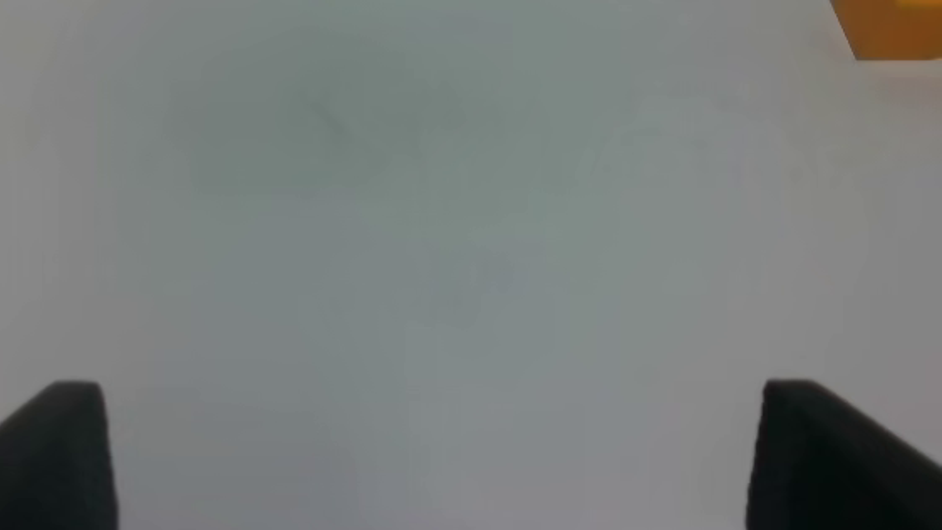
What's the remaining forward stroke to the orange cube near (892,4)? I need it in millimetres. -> Approximately 322 mm
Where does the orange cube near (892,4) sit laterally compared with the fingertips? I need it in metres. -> Right: 0.200 m
